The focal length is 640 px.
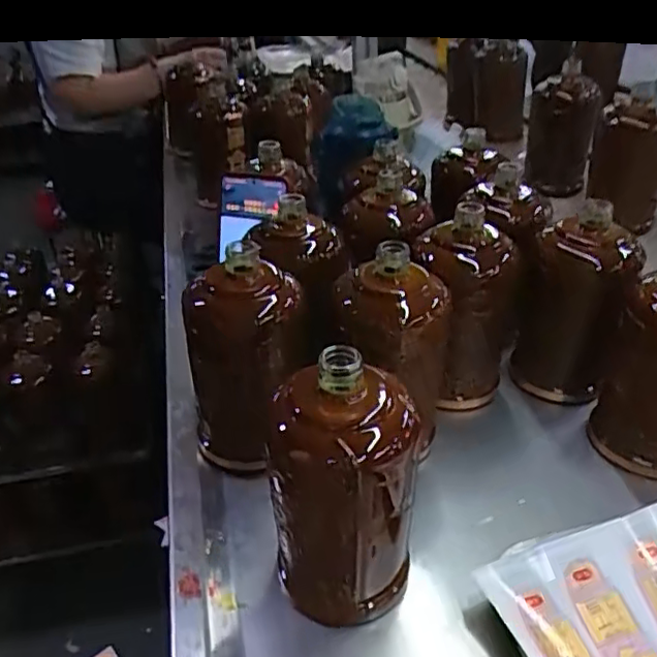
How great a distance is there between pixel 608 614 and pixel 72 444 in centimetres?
91.7

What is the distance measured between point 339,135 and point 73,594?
935 mm

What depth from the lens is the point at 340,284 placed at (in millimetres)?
497

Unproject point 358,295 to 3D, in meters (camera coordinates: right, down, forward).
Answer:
(0.023, -0.025, 0.485)

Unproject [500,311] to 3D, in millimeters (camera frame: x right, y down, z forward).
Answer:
(150, -15, 556)

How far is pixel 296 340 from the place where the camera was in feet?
1.594

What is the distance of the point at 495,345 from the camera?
577 mm

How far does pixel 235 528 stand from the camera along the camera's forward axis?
47.8cm

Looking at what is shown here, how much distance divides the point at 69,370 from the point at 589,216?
86.6 centimetres

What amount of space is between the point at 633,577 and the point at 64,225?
60.03 inches

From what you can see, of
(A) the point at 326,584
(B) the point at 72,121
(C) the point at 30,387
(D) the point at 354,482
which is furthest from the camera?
(B) the point at 72,121

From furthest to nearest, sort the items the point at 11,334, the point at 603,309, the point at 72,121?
the point at 72,121 → the point at 11,334 → the point at 603,309

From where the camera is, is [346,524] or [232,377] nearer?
[346,524]

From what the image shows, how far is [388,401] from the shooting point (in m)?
0.361

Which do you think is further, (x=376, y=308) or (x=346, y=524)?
(x=376, y=308)

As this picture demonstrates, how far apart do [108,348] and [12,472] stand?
27.4 centimetres

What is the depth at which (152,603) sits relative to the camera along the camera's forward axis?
115.9 cm

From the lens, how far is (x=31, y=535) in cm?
114.9

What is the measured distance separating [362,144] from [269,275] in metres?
0.361

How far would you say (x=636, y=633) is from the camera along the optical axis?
397 millimetres

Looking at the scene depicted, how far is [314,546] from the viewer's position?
0.383m

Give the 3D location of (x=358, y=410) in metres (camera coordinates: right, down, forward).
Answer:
(0.017, 0.045, 0.353)

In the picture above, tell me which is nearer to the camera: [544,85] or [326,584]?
[326,584]
